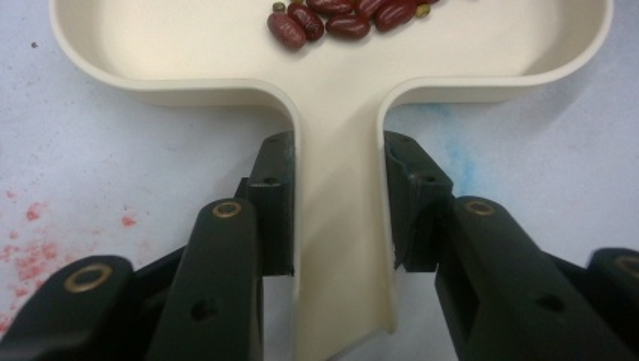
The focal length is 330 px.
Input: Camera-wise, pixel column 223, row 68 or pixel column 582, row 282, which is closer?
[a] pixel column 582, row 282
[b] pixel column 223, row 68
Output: a
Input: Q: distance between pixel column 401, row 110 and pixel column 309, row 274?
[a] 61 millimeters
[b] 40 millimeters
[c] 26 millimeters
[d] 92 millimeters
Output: a
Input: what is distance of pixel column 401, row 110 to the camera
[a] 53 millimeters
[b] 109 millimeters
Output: b
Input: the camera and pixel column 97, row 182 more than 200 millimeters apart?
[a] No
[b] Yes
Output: a
